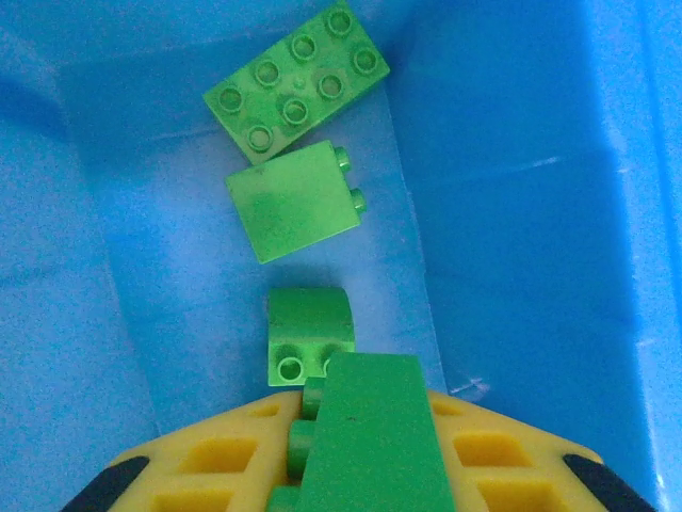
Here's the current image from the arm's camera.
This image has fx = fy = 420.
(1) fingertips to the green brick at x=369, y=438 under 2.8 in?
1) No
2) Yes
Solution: 2
